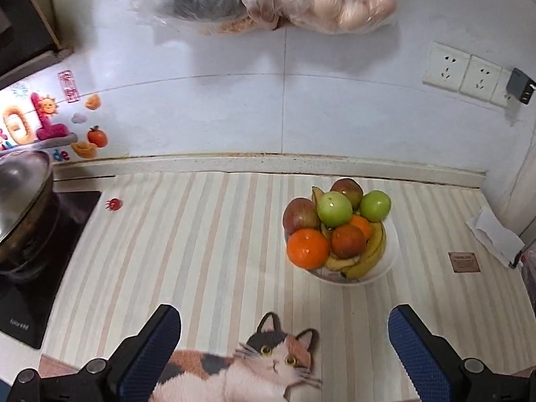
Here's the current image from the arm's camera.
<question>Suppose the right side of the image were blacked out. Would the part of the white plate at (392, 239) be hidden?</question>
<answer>Yes.</answer>
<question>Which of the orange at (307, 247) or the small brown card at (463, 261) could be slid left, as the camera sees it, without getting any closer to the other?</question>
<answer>The orange.</answer>
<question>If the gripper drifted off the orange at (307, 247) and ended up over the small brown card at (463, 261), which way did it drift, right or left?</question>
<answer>Right.</answer>
